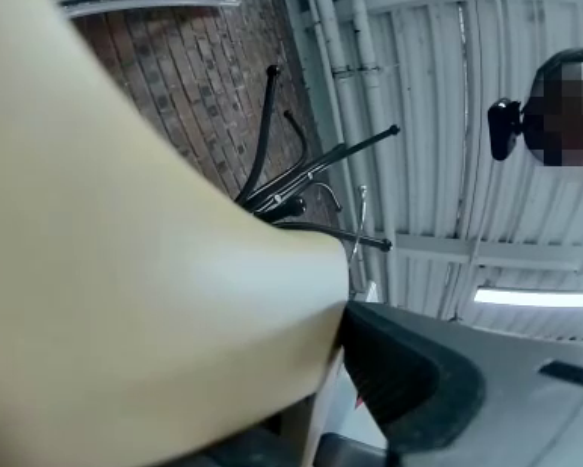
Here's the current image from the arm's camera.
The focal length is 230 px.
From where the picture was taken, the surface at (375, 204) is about 168.0 centimeters away.
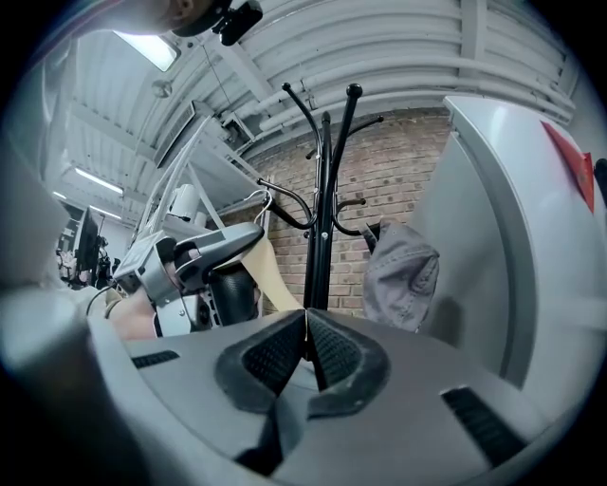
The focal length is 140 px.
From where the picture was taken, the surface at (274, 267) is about 16.7 centimeters away.
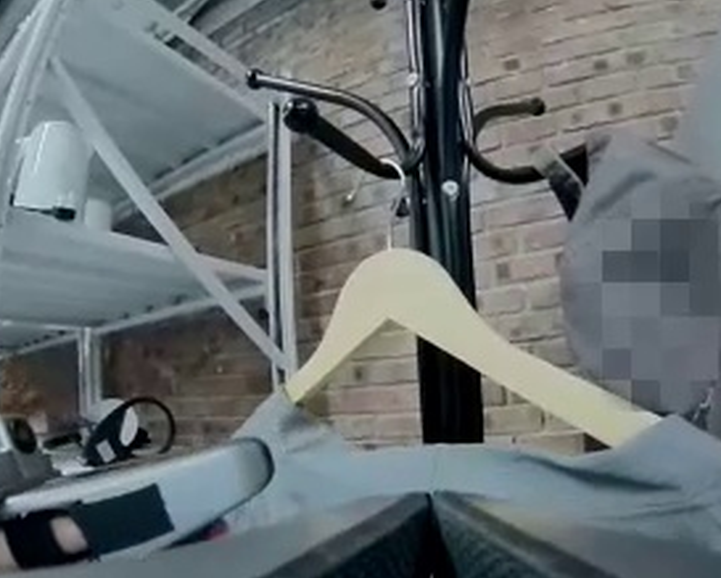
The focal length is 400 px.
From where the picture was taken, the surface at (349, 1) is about 108.3 centimeters away.
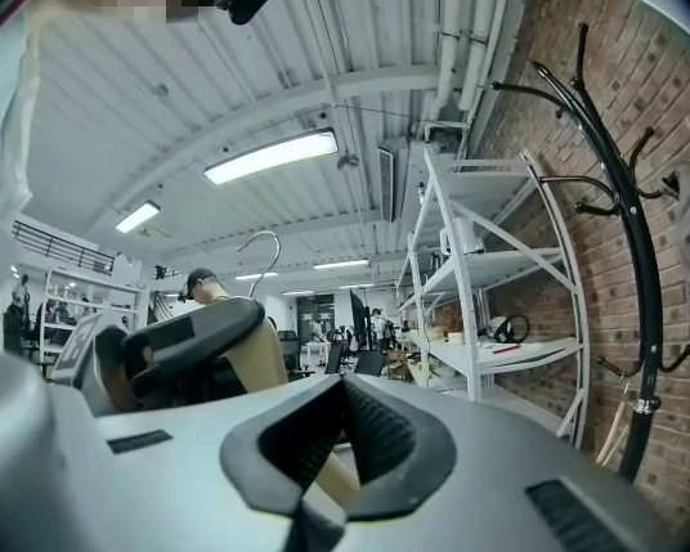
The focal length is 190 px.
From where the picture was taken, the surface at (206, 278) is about 112.3 centimeters away.
